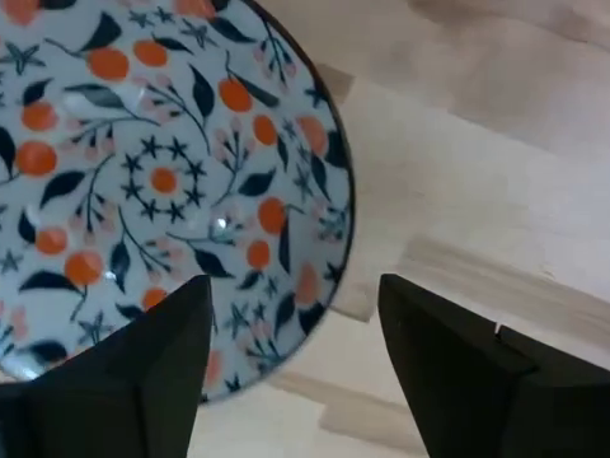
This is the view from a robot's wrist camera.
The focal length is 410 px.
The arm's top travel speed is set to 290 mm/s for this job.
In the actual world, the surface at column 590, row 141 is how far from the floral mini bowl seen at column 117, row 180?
6.7 in.
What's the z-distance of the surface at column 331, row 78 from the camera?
5.8 in.
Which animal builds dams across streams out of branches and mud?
The beaver
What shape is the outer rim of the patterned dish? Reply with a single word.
Round
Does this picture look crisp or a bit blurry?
A bit blurry
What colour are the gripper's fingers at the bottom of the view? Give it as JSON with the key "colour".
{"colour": "black"}
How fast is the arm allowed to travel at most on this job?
The arm may travel at up to 290 mm/s.
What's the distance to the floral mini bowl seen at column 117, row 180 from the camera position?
5.6 in.
